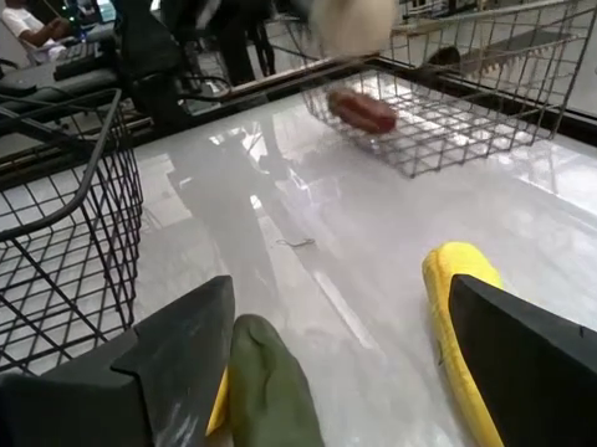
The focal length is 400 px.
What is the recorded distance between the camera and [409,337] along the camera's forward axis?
24.4cm

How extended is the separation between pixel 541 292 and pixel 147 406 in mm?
255

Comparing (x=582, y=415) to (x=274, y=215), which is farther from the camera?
(x=274, y=215)

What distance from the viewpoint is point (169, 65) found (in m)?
0.608

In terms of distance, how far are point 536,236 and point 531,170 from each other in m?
0.098

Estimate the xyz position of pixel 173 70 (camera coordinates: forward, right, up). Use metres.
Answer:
(0.624, -0.192, 0.235)

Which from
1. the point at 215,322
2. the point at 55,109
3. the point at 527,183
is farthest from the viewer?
the point at 55,109

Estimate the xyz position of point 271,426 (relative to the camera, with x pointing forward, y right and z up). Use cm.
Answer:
(18.2, -1.2, -9.2)

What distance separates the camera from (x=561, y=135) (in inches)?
15.66

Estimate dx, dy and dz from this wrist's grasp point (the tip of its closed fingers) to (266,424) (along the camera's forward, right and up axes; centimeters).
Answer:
(7.5, -2.6, -7.2)

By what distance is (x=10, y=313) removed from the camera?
0.357 meters

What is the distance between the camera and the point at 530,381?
7.5 centimetres

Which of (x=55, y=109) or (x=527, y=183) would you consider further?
(x=55, y=109)

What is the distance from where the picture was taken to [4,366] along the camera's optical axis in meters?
0.299

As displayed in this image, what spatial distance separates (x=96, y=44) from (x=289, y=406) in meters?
1.057

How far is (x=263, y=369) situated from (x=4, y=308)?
292mm

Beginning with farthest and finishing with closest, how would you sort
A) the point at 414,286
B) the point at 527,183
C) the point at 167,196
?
the point at 167,196 → the point at 527,183 → the point at 414,286

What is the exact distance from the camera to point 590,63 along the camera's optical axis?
2.682 meters

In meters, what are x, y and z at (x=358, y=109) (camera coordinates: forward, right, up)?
(0.499, 0.074, 0.140)

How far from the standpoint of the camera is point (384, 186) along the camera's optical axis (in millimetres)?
393

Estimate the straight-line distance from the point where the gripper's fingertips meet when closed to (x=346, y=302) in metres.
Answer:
0.176

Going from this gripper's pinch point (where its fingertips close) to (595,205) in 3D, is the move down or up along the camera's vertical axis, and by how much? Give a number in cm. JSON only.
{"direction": "up", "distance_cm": 3.3}

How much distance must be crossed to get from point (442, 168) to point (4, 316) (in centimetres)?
42.4

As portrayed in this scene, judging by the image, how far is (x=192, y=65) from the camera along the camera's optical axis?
0.690 meters

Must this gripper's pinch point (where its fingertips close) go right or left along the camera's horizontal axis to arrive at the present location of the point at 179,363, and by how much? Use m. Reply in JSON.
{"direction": "left", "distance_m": 0.034}

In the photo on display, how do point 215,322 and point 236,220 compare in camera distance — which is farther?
point 236,220
